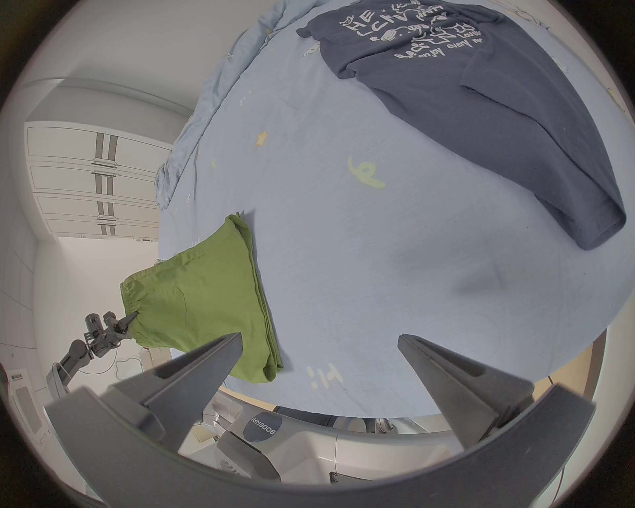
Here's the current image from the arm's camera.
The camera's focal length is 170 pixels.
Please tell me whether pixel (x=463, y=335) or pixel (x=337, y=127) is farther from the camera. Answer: Pixel (x=337, y=127).
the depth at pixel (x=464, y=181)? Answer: Around 10.9cm.
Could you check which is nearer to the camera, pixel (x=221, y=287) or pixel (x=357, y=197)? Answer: Pixel (x=357, y=197).
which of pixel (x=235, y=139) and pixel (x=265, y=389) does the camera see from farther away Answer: Pixel (x=235, y=139).
